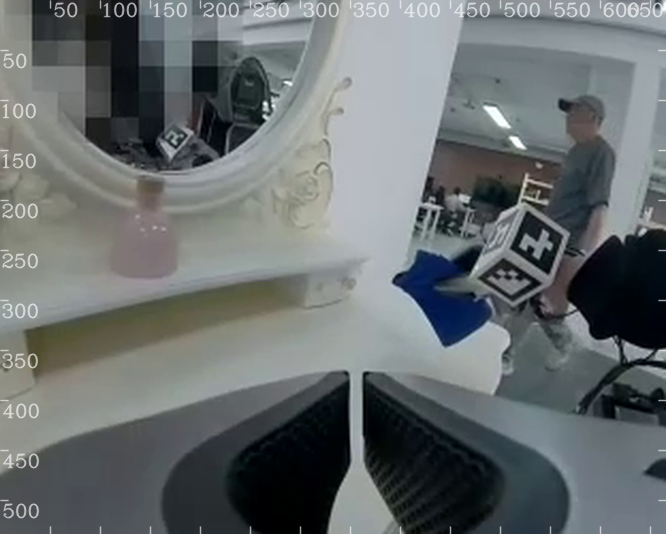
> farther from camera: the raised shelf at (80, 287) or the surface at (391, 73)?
The surface at (391, 73).
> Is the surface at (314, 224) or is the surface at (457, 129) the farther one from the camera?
The surface at (457, 129).
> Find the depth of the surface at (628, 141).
Approximately 172.5 cm.
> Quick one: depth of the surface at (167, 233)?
Approximately 34.9 cm.
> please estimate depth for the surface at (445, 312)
Approximately 47.1 cm.
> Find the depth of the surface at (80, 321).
Approximately 35.4 cm.
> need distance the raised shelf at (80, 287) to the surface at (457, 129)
Approximately 511.0 cm.
